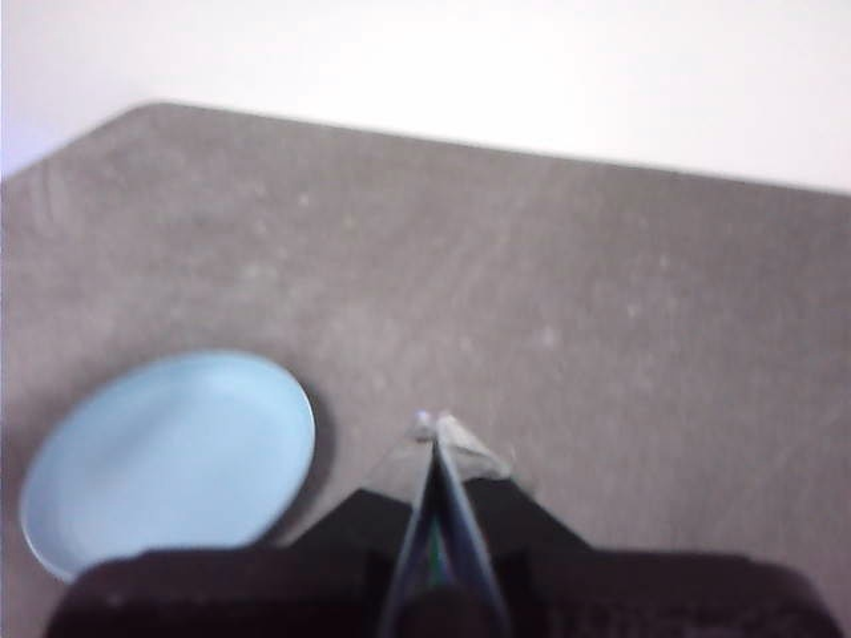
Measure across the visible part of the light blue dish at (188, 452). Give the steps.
Actual size ~ 20.2 cm
Edge pixels: (23, 488), (313, 429)
Size in the image = sqrt((313 - 23)**2 + (488 - 429)**2) = 296 px
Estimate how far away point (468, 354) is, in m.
0.527
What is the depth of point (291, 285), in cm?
61.1
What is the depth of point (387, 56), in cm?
79.1
